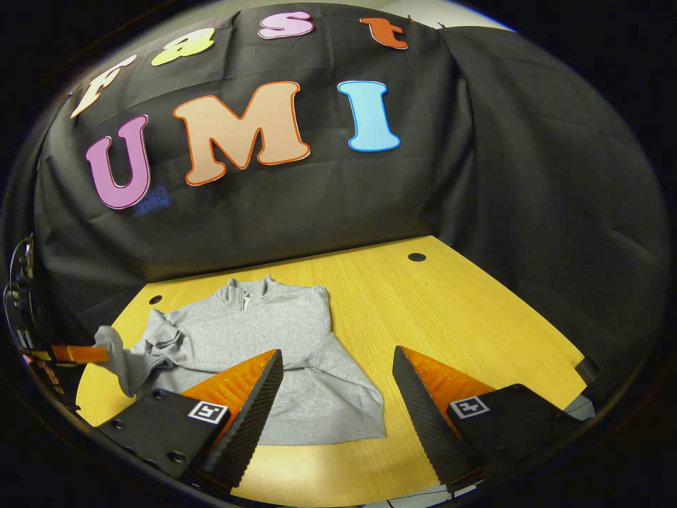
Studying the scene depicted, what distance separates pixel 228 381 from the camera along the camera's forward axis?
0.092 metres

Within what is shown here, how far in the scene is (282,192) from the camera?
0.626 m

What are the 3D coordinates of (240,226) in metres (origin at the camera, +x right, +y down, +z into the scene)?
(-0.292, -0.094, 0.631)

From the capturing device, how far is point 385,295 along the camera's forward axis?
48.8 cm

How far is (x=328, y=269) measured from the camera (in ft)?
2.039

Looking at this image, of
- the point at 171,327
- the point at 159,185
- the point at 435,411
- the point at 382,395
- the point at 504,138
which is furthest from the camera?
the point at 504,138

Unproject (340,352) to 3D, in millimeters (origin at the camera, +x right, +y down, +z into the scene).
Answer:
(3, 174, 324)

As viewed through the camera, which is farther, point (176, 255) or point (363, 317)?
point (176, 255)

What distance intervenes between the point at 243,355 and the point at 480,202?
3.358ft

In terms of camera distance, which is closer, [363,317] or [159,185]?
[363,317]

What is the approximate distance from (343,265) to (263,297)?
0.809 feet

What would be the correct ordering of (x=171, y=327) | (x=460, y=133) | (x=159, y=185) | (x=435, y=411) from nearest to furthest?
(x=435, y=411), (x=171, y=327), (x=159, y=185), (x=460, y=133)

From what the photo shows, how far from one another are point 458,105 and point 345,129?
21.89 inches

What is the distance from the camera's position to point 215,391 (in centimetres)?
8.0

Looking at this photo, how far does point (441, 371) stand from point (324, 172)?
64.9 cm

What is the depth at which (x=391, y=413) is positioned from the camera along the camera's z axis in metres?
0.229

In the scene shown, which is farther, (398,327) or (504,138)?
(504,138)

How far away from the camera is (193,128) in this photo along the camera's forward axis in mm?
453

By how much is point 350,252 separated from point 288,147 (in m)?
0.413

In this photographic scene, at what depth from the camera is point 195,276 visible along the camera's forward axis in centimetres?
66.2

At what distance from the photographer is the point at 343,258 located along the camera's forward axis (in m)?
0.675

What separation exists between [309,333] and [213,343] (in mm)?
213

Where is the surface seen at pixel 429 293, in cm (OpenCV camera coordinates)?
(20.4, 10.0, 47.3)
